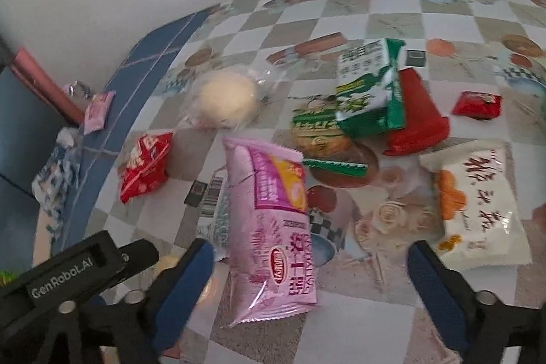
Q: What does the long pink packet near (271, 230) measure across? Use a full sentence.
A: Measured across, the long pink packet near (271, 230) comes to 4.6 cm.
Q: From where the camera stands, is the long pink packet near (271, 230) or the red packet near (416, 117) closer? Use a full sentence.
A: Of the long pink packet near (271, 230) and the red packet near (416, 117), the lower depth value goes to the long pink packet.
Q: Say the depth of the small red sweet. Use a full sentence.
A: The distance from the camera to the small red sweet is 17.6 cm.
